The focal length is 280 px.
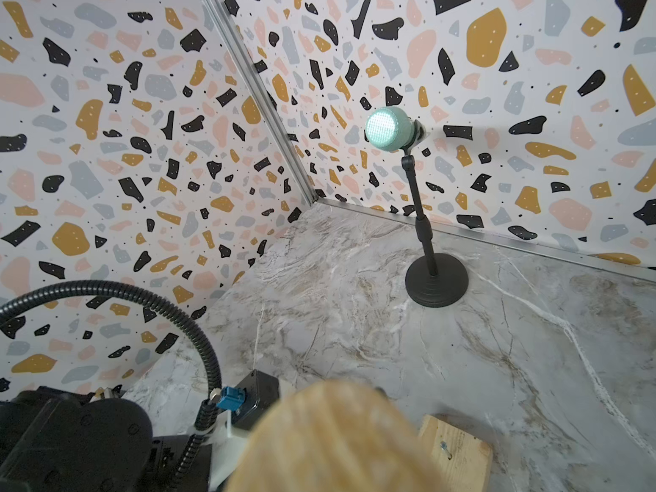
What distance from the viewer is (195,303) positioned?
0.827 m

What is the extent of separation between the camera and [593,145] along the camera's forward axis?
1.248ft

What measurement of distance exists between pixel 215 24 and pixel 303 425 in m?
0.857

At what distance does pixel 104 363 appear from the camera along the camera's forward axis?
0.716m

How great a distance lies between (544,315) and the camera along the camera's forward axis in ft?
1.397

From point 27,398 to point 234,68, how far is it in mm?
765

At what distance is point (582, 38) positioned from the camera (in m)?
0.324

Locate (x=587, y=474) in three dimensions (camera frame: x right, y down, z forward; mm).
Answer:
(284, 232, 303)

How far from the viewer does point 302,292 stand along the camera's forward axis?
0.677 metres

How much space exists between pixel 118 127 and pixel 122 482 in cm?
67.7

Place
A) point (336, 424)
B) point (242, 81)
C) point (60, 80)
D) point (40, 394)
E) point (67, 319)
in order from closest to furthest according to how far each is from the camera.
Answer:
point (336, 424), point (40, 394), point (60, 80), point (67, 319), point (242, 81)

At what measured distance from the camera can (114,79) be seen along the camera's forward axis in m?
0.613

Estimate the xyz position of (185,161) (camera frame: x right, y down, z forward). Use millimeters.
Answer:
(-357, -198, 732)

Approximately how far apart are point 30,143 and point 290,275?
0.559m

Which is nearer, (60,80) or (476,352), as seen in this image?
(476,352)

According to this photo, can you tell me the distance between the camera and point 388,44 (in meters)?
0.484

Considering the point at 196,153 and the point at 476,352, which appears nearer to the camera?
the point at 476,352

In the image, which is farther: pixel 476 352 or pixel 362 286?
pixel 362 286

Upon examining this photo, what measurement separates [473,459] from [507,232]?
40.3cm

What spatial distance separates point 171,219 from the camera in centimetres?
74.1

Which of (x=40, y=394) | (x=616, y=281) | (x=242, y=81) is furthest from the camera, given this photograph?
(x=242, y=81)

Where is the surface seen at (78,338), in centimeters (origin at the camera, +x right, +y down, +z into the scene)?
(-56.2, 19.6, 67.3)

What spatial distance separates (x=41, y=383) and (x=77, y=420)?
0.684 m
